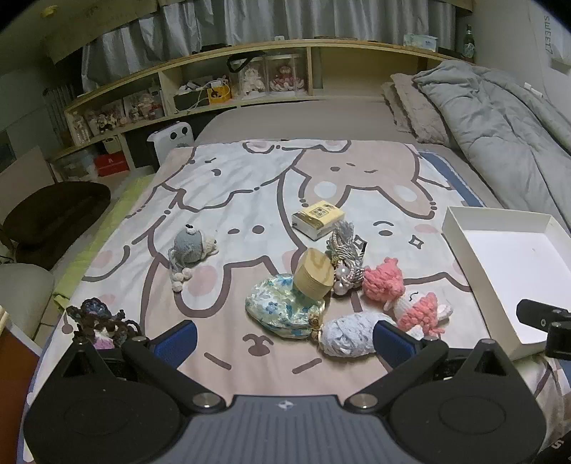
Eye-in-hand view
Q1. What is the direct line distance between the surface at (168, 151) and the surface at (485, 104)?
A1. 1.292 m

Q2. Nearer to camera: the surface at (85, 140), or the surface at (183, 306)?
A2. the surface at (183, 306)

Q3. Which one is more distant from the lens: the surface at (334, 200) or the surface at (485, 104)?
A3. the surface at (485, 104)

